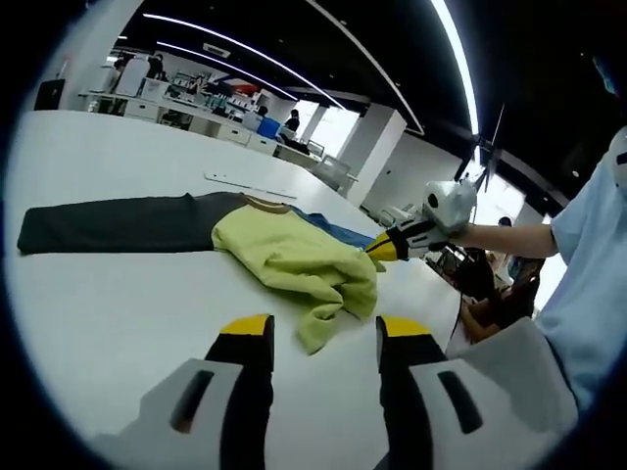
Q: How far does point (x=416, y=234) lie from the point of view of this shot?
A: Somewhere near 30 cm.
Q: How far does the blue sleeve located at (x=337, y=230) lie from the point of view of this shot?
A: Somewhere near 55 cm.
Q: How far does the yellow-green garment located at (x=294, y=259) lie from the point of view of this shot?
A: Somewhere near 27 cm.
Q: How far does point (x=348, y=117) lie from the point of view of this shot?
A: Somewhere near 514 cm.
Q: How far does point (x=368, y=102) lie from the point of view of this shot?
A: Somewhere near 425 cm.
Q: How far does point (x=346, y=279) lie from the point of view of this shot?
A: Somewhere near 26 cm.
